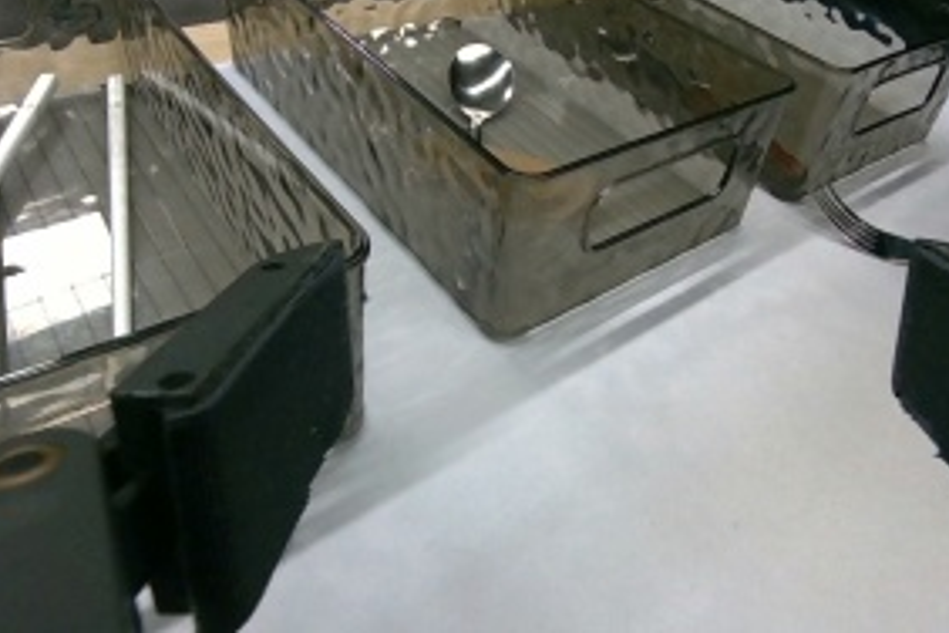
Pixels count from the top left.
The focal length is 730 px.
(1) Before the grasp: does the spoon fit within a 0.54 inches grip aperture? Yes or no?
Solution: no
